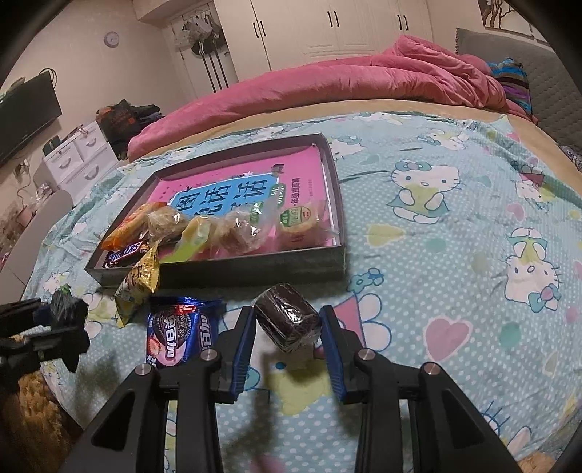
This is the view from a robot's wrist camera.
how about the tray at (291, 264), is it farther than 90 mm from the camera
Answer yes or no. yes
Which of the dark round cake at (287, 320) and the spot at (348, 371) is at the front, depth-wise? the spot at (348, 371)
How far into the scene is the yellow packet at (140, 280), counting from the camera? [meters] about 0.139 m
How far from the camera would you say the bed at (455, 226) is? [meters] about 0.166 m
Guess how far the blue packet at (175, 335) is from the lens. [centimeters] about 14.0 cm
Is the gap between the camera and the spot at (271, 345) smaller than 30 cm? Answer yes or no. yes
